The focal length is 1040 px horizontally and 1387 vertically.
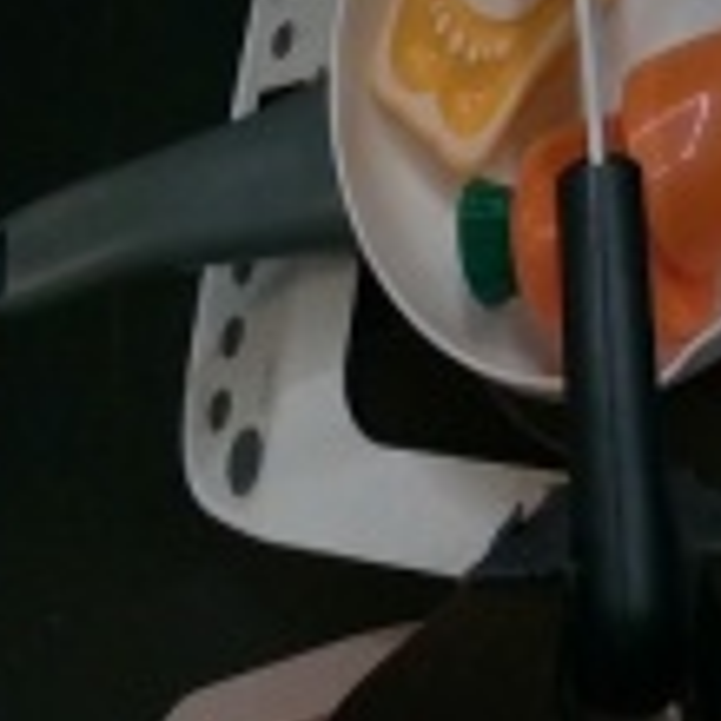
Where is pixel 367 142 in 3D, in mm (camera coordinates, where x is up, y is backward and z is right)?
(35, -225, 2)

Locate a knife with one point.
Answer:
(578, 294)

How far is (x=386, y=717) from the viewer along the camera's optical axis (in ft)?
0.29

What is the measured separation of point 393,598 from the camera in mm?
268

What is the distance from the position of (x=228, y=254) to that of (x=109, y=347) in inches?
4.02

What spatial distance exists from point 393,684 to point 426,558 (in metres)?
0.14

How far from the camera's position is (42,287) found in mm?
243

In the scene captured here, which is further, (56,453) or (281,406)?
(56,453)

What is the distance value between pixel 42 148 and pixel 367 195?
7.05 inches

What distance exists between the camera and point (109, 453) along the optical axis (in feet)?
1.05

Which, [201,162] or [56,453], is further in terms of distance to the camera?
[56,453]

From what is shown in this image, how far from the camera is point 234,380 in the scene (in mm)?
278

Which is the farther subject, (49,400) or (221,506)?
(49,400)

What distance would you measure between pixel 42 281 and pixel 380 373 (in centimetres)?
7.7

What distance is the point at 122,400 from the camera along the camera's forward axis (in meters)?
0.32

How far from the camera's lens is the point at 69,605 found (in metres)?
0.31

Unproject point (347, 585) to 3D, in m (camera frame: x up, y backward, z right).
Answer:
(-0.044, -0.275, -0.003)

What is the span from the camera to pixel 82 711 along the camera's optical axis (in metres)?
0.30
